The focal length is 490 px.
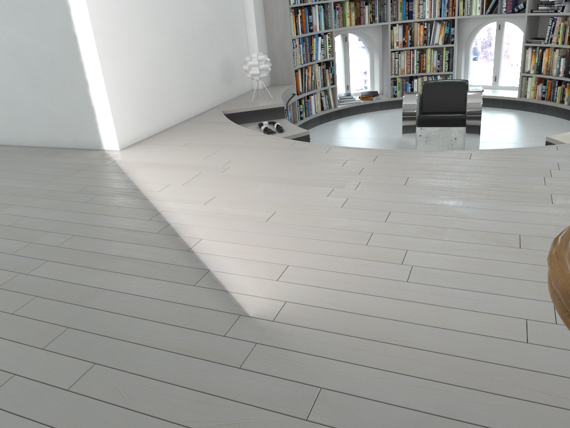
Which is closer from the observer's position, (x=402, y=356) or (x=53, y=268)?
(x=402, y=356)

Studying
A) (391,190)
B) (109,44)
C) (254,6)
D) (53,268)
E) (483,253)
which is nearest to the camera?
(483,253)

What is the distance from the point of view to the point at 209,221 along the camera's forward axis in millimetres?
2728

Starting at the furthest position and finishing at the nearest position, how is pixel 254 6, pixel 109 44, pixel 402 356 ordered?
pixel 254 6 > pixel 109 44 > pixel 402 356

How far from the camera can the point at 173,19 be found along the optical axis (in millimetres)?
4795

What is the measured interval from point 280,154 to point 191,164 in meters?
0.67

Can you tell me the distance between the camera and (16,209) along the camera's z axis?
3.16 meters

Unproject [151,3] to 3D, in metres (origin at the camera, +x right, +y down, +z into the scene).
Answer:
(-1.21, -1.78, 4.49)

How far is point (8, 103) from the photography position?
456cm

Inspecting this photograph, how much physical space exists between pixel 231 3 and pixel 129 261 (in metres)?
4.27

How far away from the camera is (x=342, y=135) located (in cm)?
657

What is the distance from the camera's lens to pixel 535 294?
1.86 meters

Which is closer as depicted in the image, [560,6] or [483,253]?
[483,253]

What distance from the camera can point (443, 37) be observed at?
7.45 meters

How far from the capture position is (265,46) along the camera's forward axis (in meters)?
6.37

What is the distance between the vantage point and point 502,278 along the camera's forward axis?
1.97 meters

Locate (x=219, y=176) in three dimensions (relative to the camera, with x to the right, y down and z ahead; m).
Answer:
(-0.45, -0.15, 3.39)

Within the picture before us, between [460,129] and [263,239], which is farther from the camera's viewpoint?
[460,129]

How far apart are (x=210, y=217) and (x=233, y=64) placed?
3.57 meters

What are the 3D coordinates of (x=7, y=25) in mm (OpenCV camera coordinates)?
(-2360, -1472, 4197)

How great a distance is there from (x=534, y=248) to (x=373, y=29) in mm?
6035

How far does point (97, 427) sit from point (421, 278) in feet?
4.25

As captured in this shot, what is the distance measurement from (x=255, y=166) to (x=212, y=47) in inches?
97.7
